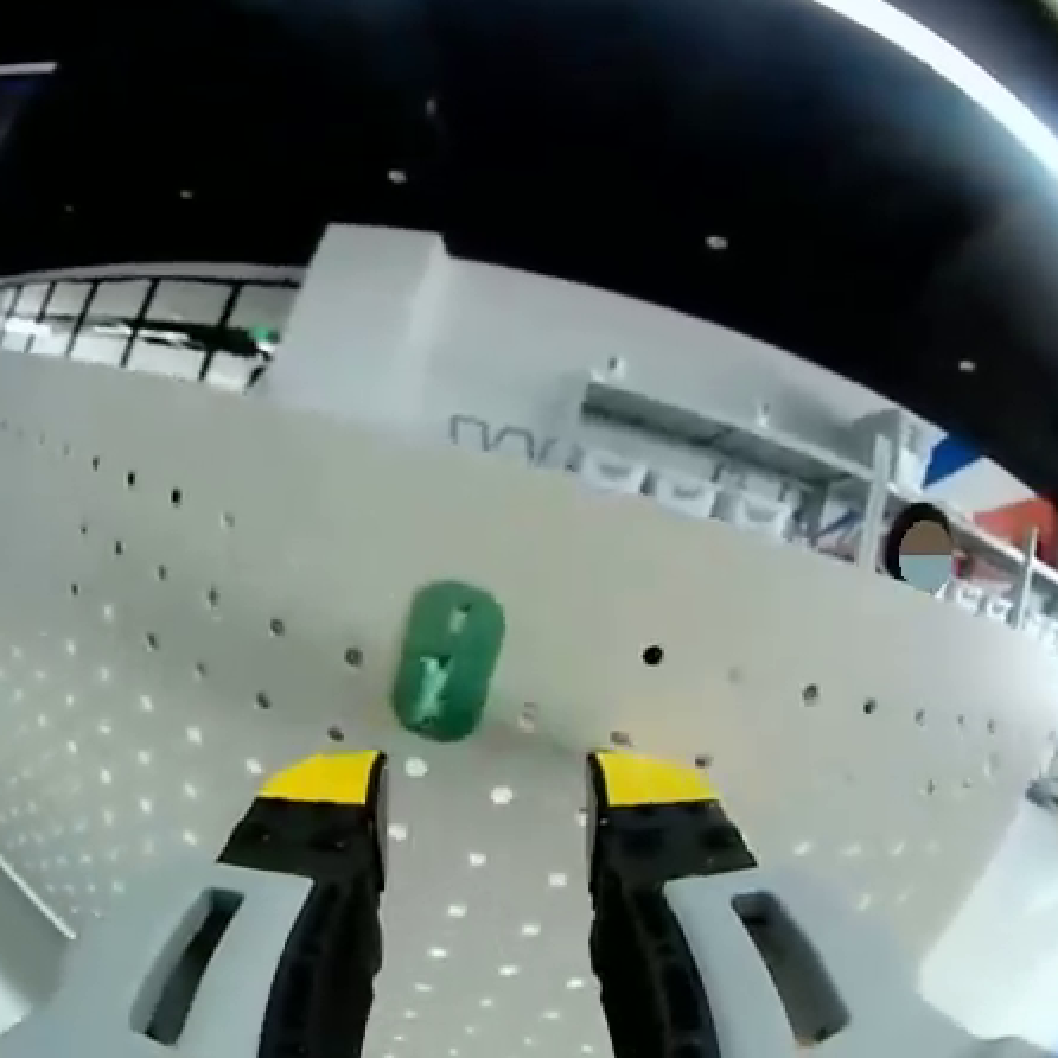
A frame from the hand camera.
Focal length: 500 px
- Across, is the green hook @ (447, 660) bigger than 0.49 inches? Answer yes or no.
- Yes
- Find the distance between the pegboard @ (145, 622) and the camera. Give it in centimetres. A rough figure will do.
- Approx. 14 centimetres
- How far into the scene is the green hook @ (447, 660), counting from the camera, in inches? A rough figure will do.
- Approx. 5 inches
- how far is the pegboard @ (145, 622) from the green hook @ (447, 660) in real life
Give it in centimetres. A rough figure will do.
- Approx. 11 centimetres
